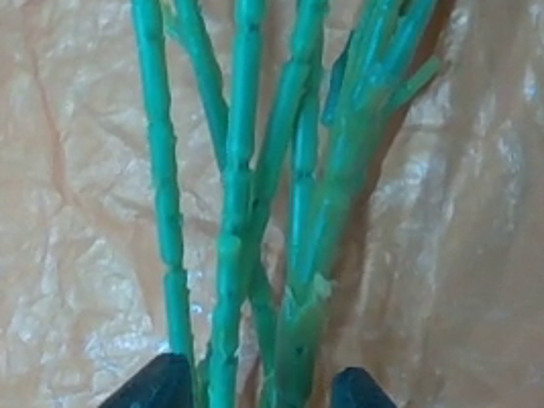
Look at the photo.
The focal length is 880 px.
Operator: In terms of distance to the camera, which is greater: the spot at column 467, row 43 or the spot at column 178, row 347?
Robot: the spot at column 178, row 347
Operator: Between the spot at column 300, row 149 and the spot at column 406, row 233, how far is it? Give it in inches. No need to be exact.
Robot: 1 in
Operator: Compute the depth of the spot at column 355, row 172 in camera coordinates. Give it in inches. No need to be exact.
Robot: 7 in
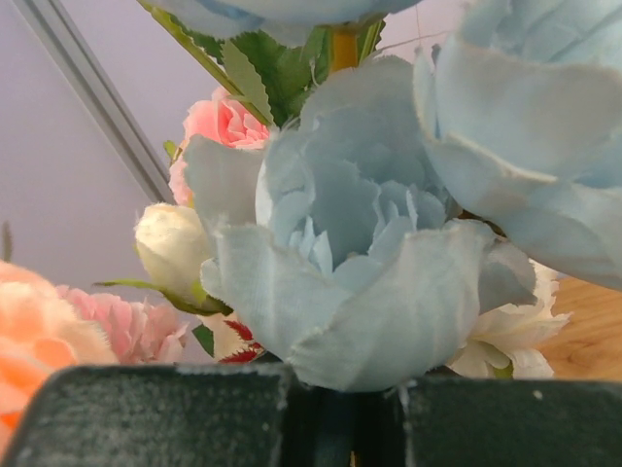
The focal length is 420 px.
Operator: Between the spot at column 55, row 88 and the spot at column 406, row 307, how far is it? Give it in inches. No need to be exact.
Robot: 22 in
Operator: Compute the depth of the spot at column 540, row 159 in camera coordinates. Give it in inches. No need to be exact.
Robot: 3 in
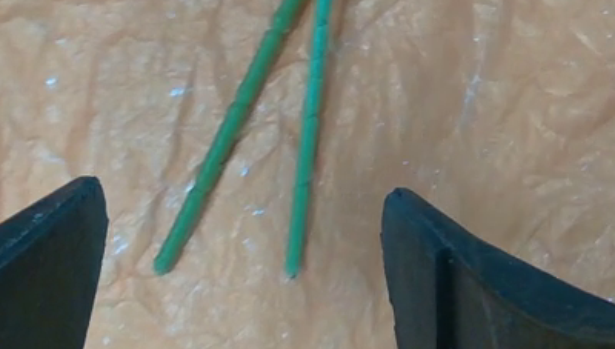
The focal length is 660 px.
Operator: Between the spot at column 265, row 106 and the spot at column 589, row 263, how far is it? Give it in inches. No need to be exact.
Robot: 4 in
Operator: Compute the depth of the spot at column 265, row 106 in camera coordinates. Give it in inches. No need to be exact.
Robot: 8 in
